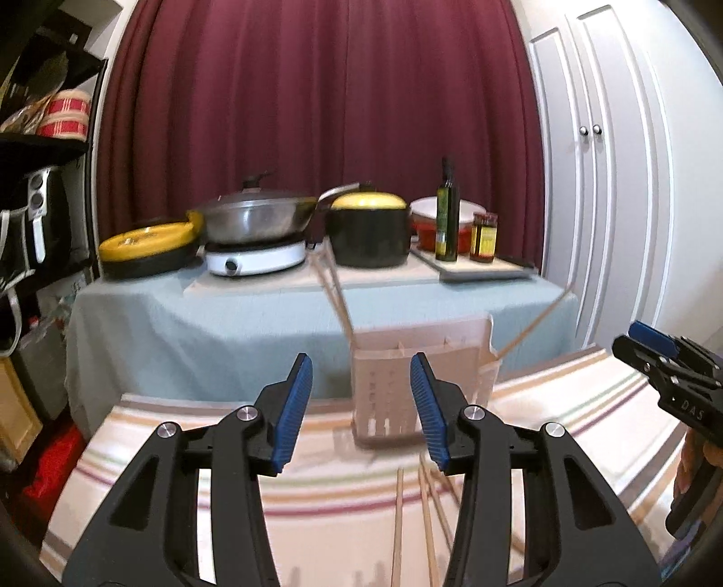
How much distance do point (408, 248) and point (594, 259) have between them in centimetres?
74.5

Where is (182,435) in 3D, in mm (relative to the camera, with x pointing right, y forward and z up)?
(-55, 64, -44)

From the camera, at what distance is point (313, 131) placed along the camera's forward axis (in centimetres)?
89.4

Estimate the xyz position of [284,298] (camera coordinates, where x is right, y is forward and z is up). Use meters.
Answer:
(-0.154, 0.542, -0.013)

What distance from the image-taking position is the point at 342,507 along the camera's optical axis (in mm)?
231

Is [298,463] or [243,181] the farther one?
[243,181]

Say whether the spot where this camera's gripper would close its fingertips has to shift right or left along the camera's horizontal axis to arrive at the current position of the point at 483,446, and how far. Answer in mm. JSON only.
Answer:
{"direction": "right", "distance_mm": 33}

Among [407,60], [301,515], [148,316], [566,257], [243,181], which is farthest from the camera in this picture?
[566,257]

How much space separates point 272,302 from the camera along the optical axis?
0.528 m

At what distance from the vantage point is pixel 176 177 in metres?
0.806

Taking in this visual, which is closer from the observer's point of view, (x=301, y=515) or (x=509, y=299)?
(x=301, y=515)

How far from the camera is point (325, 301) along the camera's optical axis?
0.546 metres

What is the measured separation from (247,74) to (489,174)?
3.396 ft

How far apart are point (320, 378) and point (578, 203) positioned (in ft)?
3.582

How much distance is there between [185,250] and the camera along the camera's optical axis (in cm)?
58.6

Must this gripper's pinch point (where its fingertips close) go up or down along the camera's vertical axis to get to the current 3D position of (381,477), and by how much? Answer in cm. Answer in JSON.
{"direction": "down", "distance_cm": 18.2}

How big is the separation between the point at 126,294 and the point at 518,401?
2.550 feet

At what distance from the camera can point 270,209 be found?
0.534m

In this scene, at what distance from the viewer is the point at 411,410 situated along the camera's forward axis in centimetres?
30.0

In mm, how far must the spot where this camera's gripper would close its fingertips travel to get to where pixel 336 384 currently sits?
422

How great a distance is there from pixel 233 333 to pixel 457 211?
578mm

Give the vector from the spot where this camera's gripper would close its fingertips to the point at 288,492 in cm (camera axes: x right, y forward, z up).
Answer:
(-8.3, 11.5, -19.1)

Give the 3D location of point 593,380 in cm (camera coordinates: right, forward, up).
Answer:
(45.1, 38.4, -17.3)

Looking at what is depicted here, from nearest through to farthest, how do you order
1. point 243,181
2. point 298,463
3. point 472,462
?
point 472,462 < point 298,463 < point 243,181

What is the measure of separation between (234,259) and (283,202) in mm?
157

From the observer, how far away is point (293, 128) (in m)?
0.854

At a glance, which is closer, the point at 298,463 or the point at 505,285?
the point at 298,463
